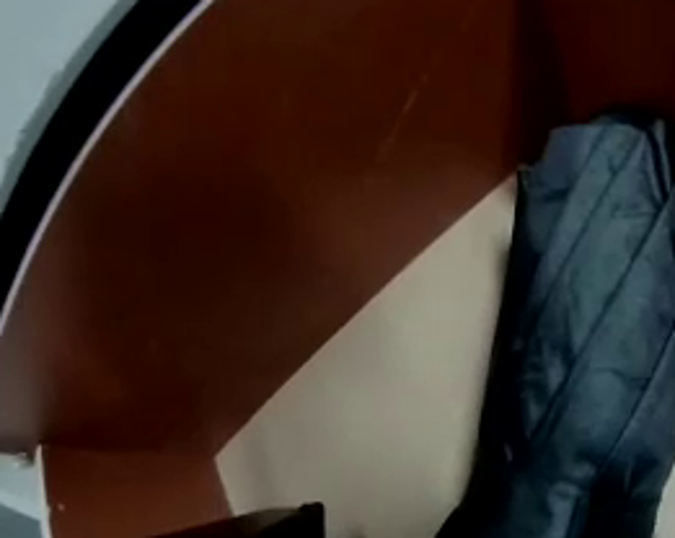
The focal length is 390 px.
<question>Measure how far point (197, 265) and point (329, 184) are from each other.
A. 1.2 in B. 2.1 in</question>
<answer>B</answer>
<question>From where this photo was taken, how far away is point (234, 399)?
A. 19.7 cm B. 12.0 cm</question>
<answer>A</answer>
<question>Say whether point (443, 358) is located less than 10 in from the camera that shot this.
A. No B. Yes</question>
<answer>B</answer>
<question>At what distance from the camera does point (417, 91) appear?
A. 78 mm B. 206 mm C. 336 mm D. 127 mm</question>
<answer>D</answer>
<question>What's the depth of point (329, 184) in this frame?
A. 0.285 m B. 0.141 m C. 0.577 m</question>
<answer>B</answer>
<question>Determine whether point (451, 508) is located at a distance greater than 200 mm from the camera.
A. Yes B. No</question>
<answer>B</answer>
